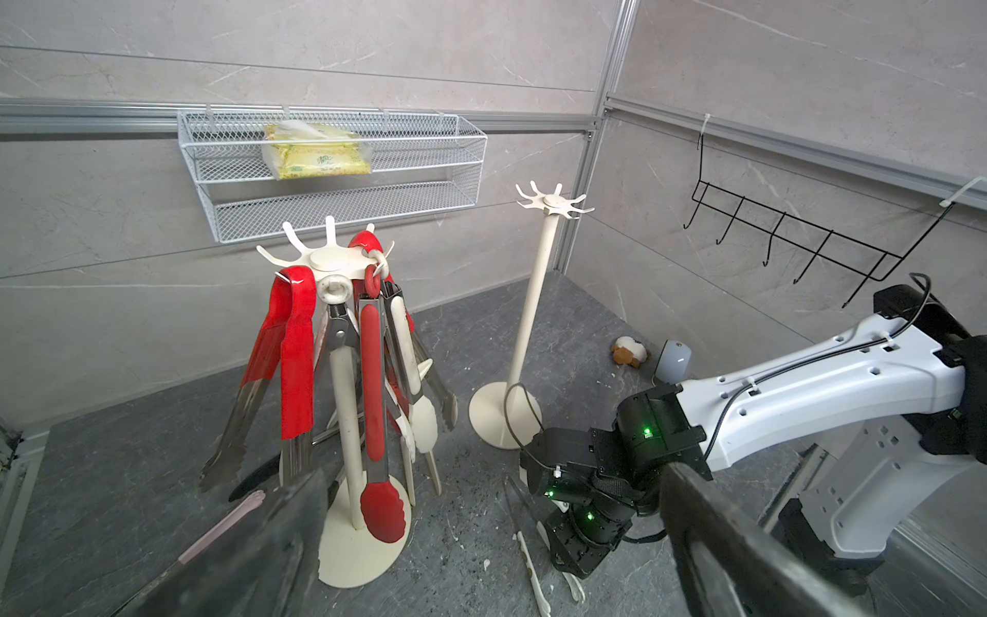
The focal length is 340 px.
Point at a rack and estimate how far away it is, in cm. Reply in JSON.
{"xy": [413, 140], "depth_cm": 55.3}
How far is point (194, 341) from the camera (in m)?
0.630
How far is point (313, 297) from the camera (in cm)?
24.3
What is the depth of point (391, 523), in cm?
30.0
